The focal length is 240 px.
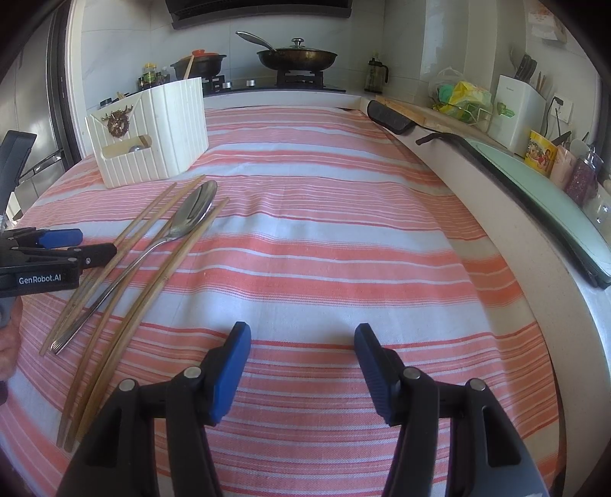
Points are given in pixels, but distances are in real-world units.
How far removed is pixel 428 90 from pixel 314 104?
1.357 feet

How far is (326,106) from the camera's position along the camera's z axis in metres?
0.591

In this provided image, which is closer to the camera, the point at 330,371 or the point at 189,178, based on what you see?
the point at 330,371

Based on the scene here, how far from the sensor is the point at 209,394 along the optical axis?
6.5cm

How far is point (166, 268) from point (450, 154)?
318mm

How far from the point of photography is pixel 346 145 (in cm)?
33.1

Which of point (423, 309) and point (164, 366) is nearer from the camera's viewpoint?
point (164, 366)

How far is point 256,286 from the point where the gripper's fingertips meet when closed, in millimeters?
39

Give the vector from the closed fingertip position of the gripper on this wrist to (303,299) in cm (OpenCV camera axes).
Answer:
(0.0, -1.5, 0.8)

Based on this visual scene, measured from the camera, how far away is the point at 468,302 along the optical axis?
0.433ft

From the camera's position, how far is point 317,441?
0.272ft

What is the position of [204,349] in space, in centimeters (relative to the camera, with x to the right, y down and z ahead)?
(-5.0, 4.4, 10.8)

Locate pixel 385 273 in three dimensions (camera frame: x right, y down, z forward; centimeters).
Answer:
(5.7, 0.6, 15.3)

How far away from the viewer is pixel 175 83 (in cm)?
18.0

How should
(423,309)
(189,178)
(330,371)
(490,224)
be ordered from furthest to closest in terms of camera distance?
(189,178)
(490,224)
(423,309)
(330,371)

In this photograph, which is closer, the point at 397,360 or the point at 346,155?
the point at 397,360

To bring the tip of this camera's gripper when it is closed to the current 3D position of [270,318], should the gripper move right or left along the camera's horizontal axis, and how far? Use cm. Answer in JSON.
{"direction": "left", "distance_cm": 1.8}

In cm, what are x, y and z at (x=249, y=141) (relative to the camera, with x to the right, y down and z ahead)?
(-8.1, -19.2, 32.7)

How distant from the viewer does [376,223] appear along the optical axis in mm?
191

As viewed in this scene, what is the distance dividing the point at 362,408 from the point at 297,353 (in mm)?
44

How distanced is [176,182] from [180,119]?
83mm

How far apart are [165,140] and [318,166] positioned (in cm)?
19.0

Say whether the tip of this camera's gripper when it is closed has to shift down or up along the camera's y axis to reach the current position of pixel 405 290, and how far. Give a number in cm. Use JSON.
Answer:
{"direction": "up", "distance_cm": 1.9}

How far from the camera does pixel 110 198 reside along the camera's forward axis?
0.223 metres

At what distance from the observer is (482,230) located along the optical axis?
18.8 cm

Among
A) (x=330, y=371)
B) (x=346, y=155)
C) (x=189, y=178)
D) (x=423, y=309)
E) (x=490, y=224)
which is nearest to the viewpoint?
(x=330, y=371)

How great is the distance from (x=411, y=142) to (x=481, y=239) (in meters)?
0.216
